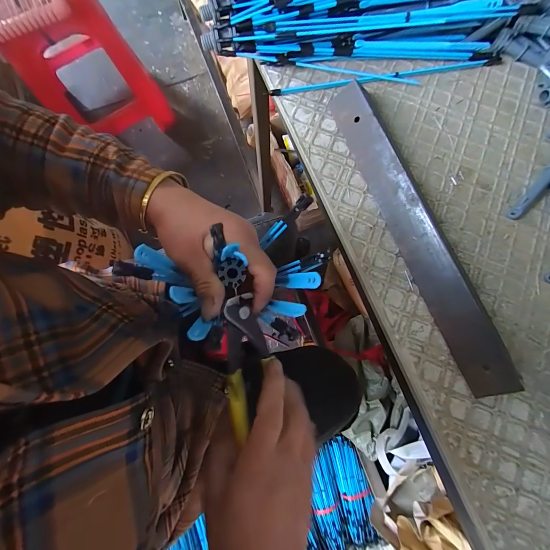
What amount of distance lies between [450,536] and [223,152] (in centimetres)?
136.5

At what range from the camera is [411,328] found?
0.26m

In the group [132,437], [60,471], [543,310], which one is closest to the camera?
[60,471]

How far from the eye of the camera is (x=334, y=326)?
95.5cm

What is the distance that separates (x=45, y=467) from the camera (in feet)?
0.46

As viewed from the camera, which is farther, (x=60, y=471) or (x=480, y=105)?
(x=480, y=105)

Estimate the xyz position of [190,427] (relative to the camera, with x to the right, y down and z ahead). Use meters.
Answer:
(-0.101, 0.184, 0.333)

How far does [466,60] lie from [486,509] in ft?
1.44

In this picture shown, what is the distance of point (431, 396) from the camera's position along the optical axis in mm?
243

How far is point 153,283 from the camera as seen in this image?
15.98 inches

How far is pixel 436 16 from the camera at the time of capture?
0.927 ft

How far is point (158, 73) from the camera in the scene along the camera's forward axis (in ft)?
3.93

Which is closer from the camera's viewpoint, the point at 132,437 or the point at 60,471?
the point at 60,471

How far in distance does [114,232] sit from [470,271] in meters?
0.84

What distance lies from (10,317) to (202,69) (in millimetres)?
1413

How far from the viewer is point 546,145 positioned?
0.29 m

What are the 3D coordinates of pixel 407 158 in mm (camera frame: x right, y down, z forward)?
(138, -122, 289)

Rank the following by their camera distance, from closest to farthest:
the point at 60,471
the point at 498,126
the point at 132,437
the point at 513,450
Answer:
the point at 60,471 → the point at 132,437 → the point at 513,450 → the point at 498,126

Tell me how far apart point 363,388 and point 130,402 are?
82.2cm

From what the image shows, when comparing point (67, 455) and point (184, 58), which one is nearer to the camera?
point (67, 455)

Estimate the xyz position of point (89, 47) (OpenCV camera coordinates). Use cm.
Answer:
(-73.1, -89.8, 109.1)

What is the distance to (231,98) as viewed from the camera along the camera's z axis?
40.43 inches

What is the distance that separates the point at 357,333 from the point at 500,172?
690 mm
